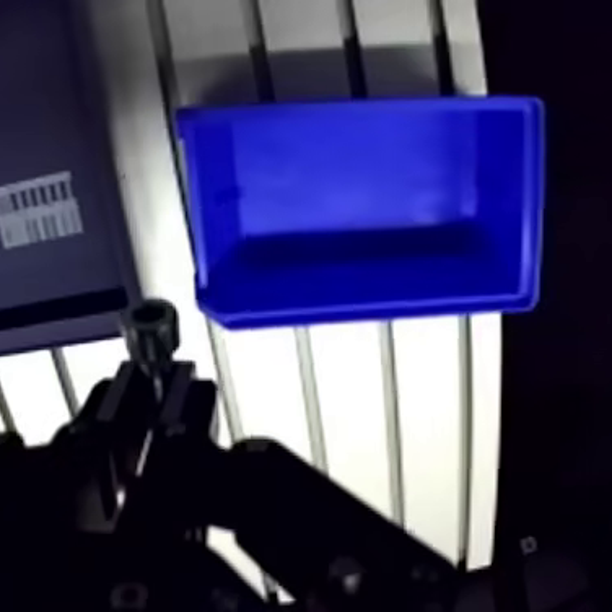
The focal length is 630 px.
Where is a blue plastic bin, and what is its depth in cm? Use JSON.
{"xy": [365, 199], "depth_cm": 34.1}
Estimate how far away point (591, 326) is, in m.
1.420
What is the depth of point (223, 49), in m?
0.309
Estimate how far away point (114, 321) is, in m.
0.333
